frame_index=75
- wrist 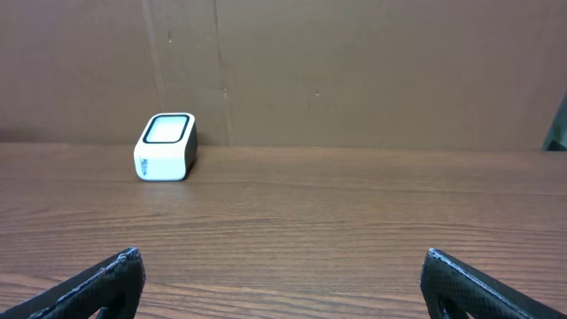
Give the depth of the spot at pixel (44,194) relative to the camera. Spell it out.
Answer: forty-eight centimetres
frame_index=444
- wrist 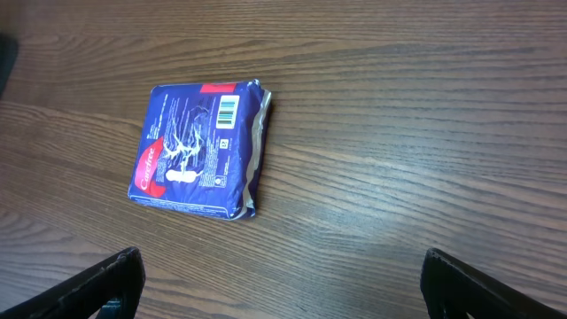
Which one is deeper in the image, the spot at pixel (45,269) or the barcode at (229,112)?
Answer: the spot at pixel (45,269)
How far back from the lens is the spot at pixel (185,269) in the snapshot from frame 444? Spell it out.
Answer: thirty-one centimetres
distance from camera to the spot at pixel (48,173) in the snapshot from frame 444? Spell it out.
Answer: forty-one centimetres
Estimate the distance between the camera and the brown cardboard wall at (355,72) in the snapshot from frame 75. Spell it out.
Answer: fifty-seven centimetres
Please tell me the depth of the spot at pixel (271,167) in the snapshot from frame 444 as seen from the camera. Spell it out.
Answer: thirty centimetres
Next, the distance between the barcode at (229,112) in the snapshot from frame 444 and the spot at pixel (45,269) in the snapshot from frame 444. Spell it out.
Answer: thirty-four centimetres
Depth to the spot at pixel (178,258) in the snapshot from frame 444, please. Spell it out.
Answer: thirty-one centimetres
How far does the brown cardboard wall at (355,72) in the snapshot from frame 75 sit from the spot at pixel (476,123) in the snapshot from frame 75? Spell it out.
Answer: twenty-eight centimetres
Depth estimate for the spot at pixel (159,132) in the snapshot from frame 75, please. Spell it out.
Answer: fifty-three centimetres
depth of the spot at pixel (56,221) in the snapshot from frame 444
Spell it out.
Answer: thirty-eight centimetres
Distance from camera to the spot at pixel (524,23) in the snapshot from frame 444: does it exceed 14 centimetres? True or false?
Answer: true
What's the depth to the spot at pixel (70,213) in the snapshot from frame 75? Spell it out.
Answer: forty-three centimetres
